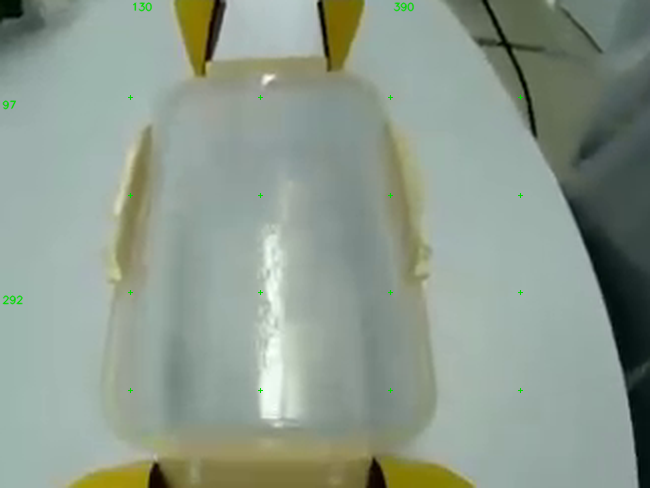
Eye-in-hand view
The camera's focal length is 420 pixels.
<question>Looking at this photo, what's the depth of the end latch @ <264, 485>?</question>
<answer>4.2 inches</answer>
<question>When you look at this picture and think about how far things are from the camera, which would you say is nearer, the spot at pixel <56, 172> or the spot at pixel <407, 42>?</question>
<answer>The spot at pixel <56, 172></answer>
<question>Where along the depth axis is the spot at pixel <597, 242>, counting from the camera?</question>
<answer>10.8 inches</answer>
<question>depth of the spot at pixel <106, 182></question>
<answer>10.7 inches</answer>
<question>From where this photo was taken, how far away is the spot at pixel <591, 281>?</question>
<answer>9.8 inches</answer>
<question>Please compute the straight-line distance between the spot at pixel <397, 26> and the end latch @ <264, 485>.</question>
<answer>16.9 inches</answer>
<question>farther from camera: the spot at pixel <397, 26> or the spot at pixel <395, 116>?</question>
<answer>The spot at pixel <397, 26></answer>
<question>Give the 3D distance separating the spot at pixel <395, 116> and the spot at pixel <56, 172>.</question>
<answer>10.5 inches</answer>
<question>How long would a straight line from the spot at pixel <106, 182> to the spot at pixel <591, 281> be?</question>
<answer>13.7 inches</answer>
